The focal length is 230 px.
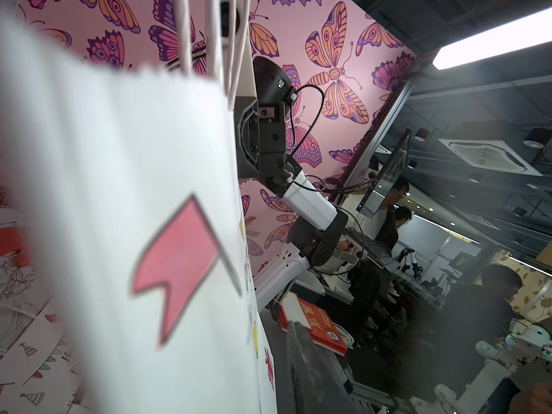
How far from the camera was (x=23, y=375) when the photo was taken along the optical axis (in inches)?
12.73

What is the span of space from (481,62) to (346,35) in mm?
324

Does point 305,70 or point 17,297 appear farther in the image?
point 305,70

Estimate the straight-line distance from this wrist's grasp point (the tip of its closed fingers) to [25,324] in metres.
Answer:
0.548

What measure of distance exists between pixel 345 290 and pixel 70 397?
1.275 metres

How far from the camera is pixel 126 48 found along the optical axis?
0.562 metres

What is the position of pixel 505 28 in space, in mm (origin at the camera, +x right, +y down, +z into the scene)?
(462, -340, 520)

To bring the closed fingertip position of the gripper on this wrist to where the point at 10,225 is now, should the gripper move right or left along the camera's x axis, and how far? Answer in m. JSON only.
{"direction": "left", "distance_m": 0.660}

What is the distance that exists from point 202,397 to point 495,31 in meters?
0.777

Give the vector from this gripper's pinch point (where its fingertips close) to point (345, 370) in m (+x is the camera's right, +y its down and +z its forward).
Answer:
(0.240, 0.469, 0.735)

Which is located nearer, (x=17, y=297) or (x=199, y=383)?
(x=199, y=383)

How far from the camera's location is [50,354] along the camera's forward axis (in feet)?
1.195

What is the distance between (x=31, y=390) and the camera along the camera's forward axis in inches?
12.41

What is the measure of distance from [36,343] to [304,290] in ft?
2.887

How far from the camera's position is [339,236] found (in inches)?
20.09

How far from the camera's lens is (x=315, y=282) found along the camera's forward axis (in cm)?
115.0

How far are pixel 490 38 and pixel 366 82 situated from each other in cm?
26.7

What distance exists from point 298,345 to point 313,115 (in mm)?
715

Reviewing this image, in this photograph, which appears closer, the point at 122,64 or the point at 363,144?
the point at 122,64

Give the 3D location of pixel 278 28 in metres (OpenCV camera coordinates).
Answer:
(0.004, -0.461, 0.638)

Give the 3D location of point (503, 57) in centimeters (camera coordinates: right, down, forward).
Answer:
(45.6, -28.4, 52.0)

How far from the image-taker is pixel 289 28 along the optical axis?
645 millimetres

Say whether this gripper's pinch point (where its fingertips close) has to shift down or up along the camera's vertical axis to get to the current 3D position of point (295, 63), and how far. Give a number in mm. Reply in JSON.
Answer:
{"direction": "up", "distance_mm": 437}

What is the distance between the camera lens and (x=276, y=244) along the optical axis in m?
0.827

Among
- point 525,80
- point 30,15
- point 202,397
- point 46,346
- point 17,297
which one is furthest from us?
point 525,80

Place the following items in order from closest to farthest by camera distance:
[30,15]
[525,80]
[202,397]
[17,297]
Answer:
[202,397] → [17,297] → [30,15] → [525,80]

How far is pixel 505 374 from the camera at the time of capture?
2.373ft
